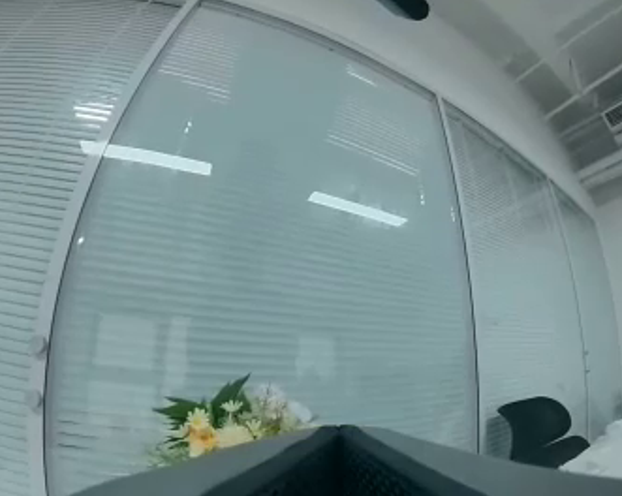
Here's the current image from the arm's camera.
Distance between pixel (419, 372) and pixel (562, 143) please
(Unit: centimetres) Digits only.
305.9
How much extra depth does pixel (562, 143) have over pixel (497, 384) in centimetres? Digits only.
143.6
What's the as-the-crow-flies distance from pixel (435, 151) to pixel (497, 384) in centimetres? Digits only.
89.7
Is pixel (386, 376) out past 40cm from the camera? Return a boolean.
True
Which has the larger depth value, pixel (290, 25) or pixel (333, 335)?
pixel (290, 25)
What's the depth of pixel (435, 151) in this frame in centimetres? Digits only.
104.1
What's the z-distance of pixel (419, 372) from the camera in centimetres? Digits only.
66.2
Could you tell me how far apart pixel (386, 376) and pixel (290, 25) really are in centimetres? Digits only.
127.0
